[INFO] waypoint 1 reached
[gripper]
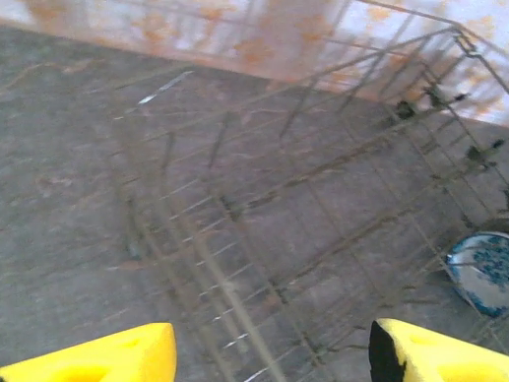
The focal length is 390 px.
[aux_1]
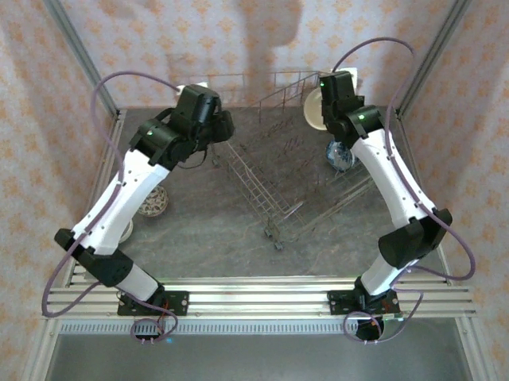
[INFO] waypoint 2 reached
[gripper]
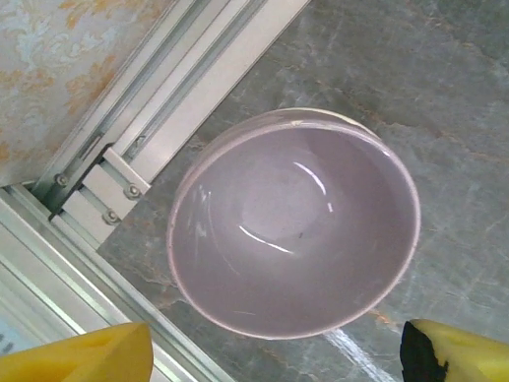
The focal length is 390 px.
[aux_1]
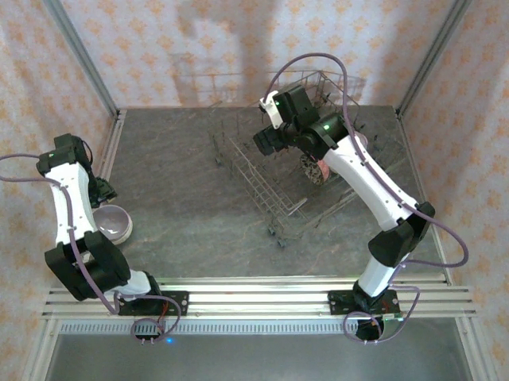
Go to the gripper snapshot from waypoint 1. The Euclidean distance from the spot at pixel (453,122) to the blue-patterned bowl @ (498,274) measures 29 cm.
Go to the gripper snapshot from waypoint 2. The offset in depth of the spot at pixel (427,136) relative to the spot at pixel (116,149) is -6 cm.
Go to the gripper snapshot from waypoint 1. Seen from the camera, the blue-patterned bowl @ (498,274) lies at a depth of 51 cm.
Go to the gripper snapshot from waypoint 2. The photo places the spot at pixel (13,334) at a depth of 34 cm.
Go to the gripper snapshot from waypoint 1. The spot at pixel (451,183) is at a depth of 62 cm.
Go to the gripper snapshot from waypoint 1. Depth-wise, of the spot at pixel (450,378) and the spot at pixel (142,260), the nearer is the spot at pixel (450,378).
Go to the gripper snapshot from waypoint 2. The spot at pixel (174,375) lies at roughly 31 cm from the camera.
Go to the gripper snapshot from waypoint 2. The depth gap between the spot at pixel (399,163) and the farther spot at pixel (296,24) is 8 cm.
